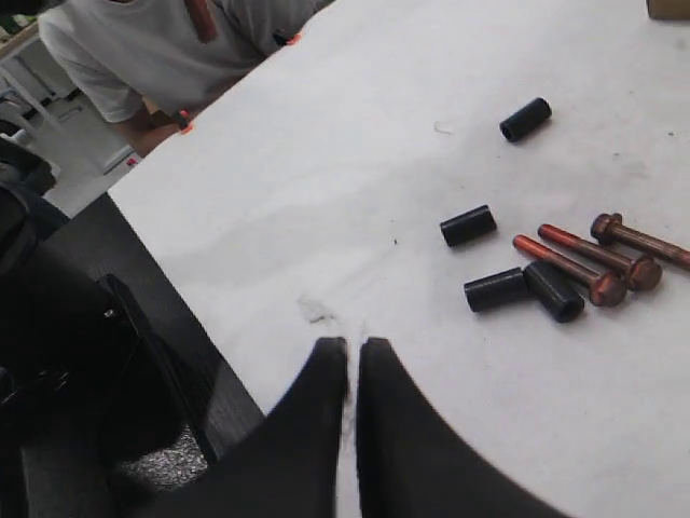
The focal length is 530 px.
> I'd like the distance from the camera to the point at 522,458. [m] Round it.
0.24 m, roughly.
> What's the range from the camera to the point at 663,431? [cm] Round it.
Looks like 22 cm.
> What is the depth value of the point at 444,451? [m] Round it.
0.08 m or so.
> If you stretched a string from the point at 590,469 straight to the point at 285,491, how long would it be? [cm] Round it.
About 21 cm apart.
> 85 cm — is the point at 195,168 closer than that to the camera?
yep
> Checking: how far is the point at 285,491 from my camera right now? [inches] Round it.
That's 3 in.
